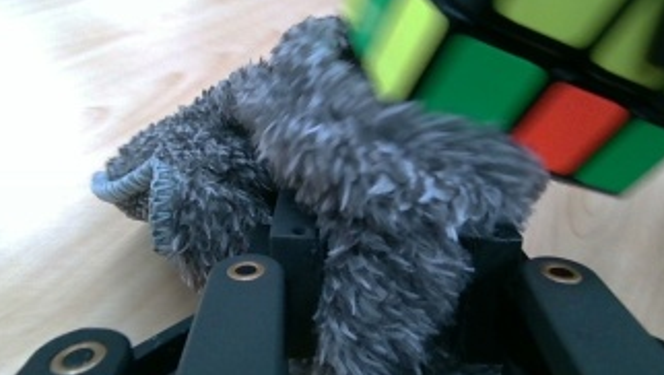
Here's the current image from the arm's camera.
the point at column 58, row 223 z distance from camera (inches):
7
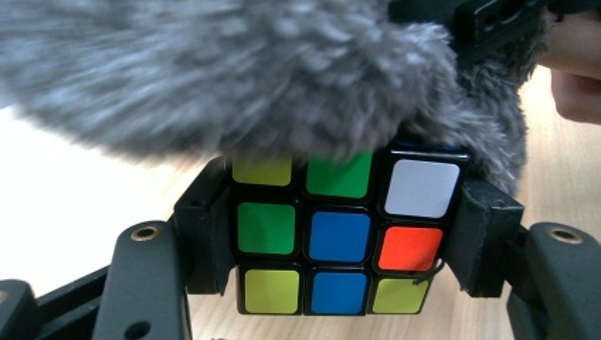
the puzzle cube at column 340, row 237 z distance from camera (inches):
3
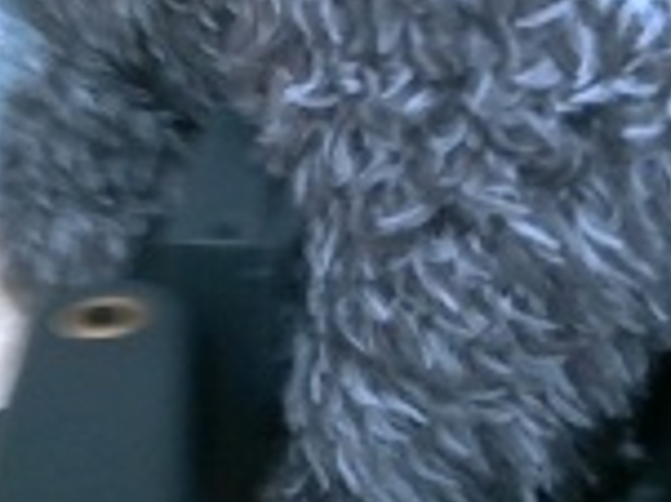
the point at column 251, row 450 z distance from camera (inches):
3
